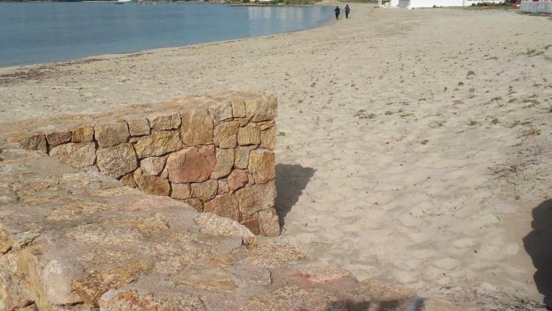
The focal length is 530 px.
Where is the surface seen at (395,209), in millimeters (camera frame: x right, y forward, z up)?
(1236, 5590, -557)

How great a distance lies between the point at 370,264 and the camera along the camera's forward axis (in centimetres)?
466

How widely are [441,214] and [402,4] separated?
5955cm

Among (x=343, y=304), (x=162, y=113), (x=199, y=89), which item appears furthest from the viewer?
(x=199, y=89)

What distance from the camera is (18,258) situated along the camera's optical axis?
243cm

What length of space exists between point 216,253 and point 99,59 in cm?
2209

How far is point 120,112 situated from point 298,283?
2.92 metres

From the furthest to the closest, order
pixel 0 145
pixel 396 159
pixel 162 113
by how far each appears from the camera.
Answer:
pixel 396 159, pixel 162 113, pixel 0 145

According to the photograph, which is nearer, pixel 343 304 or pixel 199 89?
pixel 343 304

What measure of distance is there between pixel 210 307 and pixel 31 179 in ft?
5.71

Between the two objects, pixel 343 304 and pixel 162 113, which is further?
pixel 162 113

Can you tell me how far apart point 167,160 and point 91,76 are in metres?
13.0

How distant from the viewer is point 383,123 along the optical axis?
8.39 metres

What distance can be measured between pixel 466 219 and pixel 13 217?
13.1 feet

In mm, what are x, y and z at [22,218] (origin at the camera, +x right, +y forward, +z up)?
(-1255, 2646, -312)

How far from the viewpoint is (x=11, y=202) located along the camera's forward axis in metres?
2.85

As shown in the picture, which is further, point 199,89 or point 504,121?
point 199,89

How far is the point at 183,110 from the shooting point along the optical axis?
15.2ft

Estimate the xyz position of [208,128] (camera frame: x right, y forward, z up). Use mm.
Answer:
(-600, 4767, 246)

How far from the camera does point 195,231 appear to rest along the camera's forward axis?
9.26 ft

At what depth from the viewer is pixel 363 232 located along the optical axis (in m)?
5.24

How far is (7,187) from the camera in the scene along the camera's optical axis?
121 inches

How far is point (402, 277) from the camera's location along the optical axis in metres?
4.39
